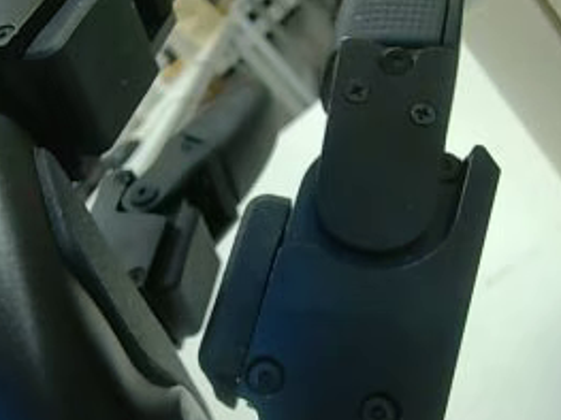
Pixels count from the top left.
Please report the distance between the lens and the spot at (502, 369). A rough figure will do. 19 centimetres
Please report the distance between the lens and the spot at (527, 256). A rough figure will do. 22 centimetres
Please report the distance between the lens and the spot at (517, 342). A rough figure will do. 19 centimetres
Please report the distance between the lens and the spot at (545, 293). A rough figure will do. 20 centimetres
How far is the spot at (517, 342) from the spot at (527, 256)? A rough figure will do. 4 centimetres
